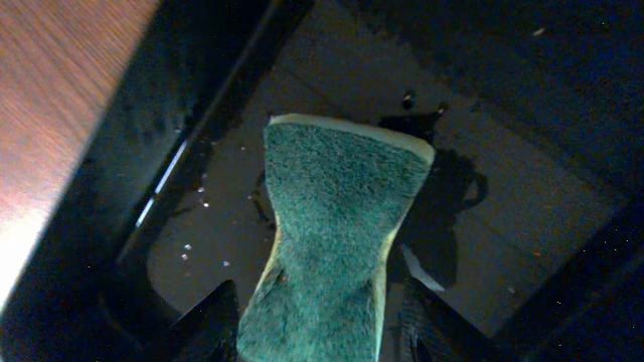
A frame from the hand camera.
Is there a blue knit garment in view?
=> no
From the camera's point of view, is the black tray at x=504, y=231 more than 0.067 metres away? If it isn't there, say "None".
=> yes
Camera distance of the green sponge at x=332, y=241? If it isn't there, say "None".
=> 0.112 metres
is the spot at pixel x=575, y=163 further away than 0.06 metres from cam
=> yes
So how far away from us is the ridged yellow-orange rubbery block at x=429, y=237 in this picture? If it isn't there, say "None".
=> None
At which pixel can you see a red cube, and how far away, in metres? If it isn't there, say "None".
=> None
